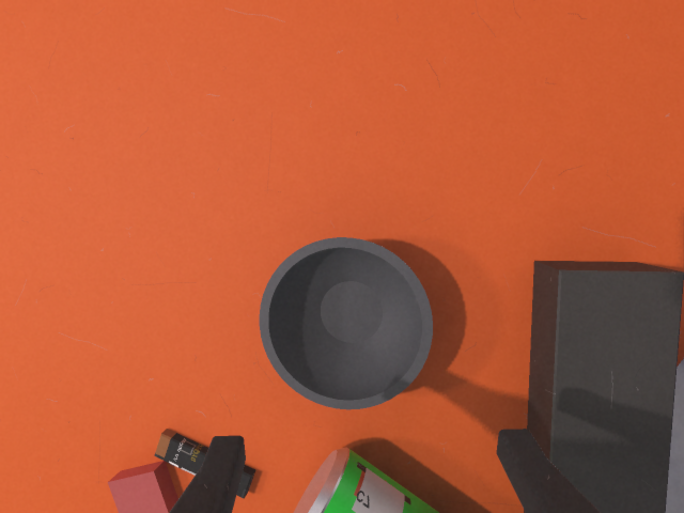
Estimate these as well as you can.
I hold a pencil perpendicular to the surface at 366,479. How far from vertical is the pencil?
Approximately 80 degrees.
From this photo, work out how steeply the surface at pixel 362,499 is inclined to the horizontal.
Approximately 58 degrees.
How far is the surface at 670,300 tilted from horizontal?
Approximately 0 degrees.
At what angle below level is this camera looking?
Approximately 79 degrees.
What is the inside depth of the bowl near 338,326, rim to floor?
Approximately 0.026 m.
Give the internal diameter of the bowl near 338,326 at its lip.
Approximately 0.072 m.
